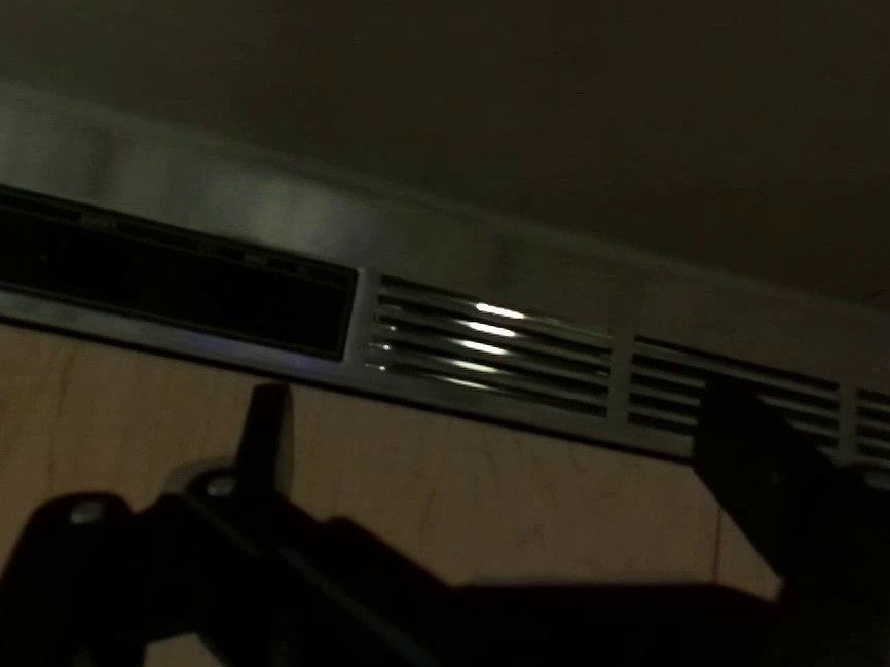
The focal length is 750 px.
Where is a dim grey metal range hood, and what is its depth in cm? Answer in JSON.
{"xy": [524, 326], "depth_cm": 24.3}
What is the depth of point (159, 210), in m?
0.223
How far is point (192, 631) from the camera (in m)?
0.117
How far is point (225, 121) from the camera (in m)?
0.220
